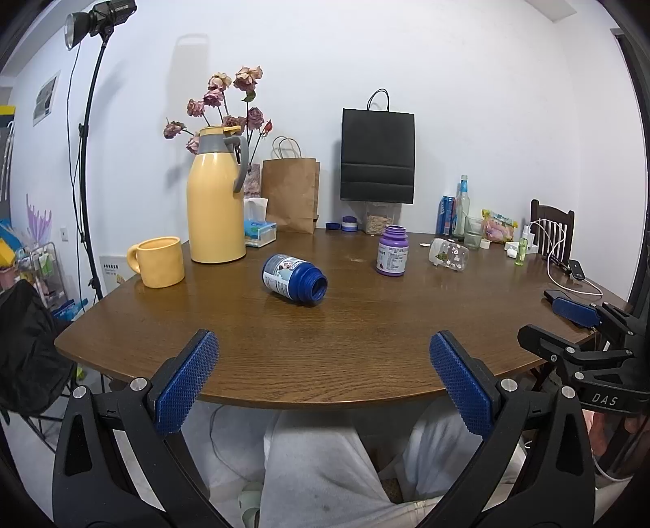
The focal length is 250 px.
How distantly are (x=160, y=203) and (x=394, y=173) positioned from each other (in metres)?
0.938

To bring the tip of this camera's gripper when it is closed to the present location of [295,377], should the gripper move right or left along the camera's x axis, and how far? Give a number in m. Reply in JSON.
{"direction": "left", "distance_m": 0.028}

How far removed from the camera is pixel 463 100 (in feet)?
2.586

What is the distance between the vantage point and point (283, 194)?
84.9 cm

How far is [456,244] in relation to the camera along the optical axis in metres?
0.541

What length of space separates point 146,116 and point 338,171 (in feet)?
2.936

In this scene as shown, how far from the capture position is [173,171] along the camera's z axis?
0.855 m

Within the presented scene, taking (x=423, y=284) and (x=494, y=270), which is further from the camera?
(x=494, y=270)

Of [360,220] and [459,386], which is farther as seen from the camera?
[360,220]

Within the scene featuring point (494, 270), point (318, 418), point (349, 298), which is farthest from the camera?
point (494, 270)

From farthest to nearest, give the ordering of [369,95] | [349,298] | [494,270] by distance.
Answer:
1. [369,95]
2. [494,270]
3. [349,298]

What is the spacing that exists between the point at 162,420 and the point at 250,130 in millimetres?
824

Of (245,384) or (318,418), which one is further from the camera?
(318,418)

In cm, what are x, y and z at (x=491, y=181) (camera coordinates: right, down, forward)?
(76.0, -34.4, 90.7)

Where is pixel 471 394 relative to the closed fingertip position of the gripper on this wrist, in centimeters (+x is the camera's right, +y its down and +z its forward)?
(5.1, 1.2, -6.6)

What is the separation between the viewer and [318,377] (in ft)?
0.769

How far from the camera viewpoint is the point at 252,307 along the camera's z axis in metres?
0.362

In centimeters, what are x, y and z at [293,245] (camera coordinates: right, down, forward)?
(-8.2, -3.5, 69.4)

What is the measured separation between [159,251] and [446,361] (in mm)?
446

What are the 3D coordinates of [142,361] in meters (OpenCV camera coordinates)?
(-0.208, 0.119, 0.216)

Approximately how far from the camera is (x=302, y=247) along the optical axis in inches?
26.67

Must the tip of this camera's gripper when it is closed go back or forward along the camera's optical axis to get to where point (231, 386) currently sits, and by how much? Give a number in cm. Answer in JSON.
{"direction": "forward", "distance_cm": 8.1}

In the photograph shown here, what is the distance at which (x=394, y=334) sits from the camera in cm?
31.2

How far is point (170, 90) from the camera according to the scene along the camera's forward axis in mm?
735

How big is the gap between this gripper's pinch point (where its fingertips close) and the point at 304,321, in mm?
212

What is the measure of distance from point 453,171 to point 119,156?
1.492 metres

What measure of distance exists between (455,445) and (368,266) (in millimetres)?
416
